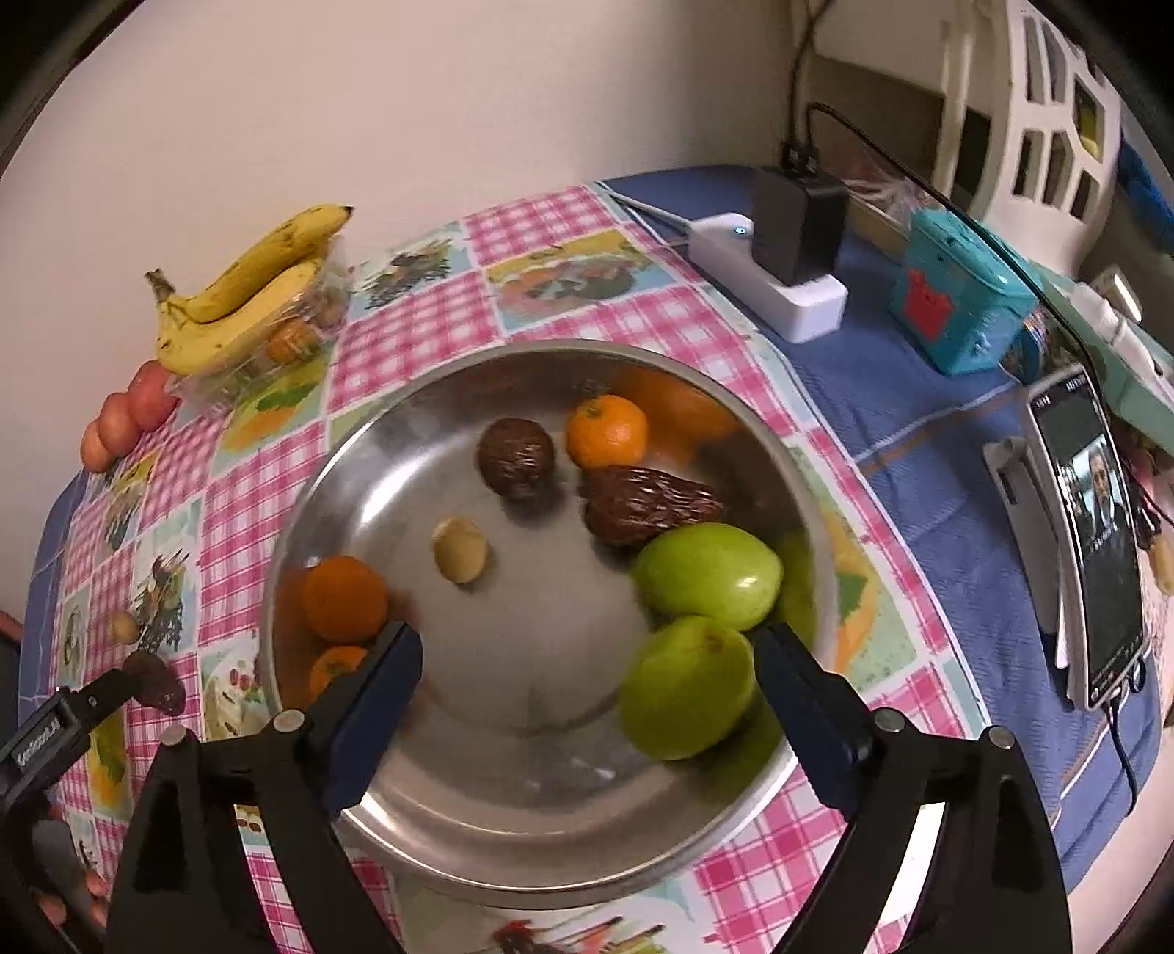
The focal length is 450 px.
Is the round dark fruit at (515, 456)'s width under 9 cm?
yes
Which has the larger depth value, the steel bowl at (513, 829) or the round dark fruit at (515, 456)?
the round dark fruit
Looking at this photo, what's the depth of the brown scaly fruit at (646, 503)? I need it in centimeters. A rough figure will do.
17 cm
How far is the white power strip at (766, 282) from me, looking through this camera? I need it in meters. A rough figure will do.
0.23 m
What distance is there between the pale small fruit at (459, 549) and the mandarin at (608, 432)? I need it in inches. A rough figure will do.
3 in
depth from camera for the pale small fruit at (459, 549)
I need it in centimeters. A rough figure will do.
18 cm
